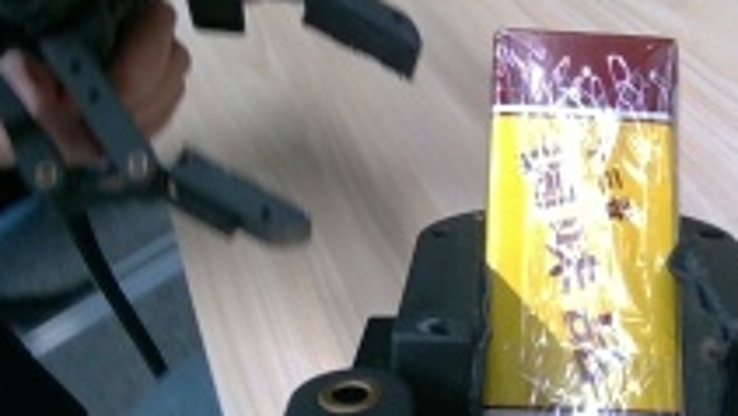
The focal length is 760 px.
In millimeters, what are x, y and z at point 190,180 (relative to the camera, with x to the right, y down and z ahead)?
(-47, -7, 214)

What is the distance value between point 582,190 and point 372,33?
15.6cm

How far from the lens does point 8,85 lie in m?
0.22

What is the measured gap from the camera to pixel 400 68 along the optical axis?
0.25 m

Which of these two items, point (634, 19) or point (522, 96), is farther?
point (634, 19)

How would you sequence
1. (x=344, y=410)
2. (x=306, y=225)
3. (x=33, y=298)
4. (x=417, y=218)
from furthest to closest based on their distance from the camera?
(x=33, y=298) → (x=417, y=218) → (x=306, y=225) → (x=344, y=410)

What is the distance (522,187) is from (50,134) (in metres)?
0.17

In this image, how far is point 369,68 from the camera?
377 millimetres

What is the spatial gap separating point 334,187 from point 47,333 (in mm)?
1212

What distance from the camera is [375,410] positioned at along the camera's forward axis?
7.0cm

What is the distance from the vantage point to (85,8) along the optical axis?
235 mm

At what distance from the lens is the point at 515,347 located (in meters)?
0.09

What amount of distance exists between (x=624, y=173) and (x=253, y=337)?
0.23 m

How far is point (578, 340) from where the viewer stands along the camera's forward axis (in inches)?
3.53

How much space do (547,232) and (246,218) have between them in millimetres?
130

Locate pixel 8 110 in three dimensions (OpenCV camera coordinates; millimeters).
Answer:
(-93, -26, 217)

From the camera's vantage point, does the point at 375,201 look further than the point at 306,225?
Yes

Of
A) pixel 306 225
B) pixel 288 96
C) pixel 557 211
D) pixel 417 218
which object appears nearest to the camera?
pixel 557 211

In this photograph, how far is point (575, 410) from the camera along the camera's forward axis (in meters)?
0.09

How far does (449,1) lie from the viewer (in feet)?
1.25

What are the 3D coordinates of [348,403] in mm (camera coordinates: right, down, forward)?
(-2, 19, 74)

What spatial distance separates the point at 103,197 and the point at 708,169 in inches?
7.70

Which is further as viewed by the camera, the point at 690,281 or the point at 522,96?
the point at 522,96
